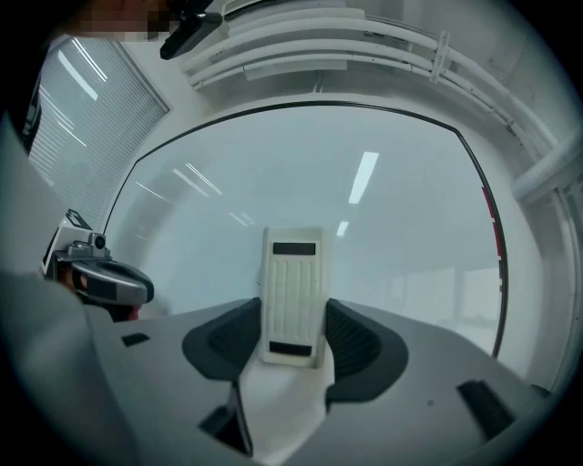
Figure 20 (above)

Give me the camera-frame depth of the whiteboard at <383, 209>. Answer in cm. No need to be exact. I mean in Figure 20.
Around 14cm.
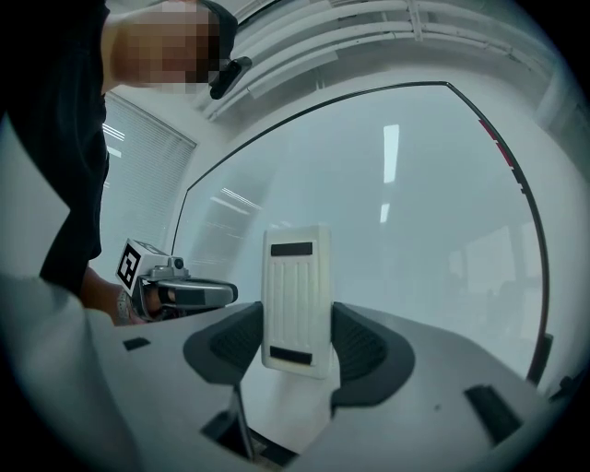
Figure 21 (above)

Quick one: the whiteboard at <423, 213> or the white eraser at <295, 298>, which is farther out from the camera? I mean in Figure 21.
The whiteboard.
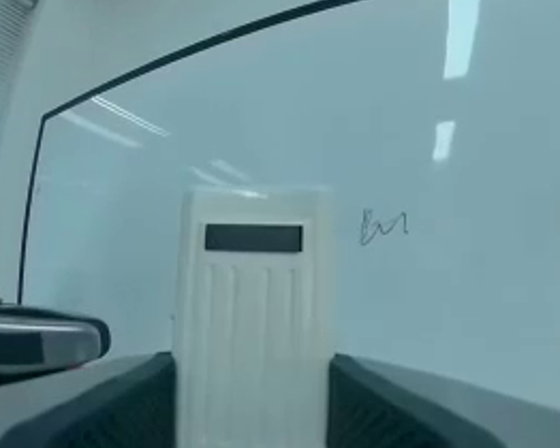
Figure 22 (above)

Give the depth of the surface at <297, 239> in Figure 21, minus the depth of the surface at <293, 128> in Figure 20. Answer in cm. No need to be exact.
-11cm.
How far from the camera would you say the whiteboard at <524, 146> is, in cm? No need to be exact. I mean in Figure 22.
Around 32cm.
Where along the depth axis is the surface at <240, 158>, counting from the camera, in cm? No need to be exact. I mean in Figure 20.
Around 21cm.
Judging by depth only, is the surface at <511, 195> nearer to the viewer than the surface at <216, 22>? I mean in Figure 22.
Yes.
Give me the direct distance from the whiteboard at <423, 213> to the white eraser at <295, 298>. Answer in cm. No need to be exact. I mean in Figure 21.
Around 20cm.
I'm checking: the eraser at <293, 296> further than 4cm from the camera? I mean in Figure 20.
Yes.
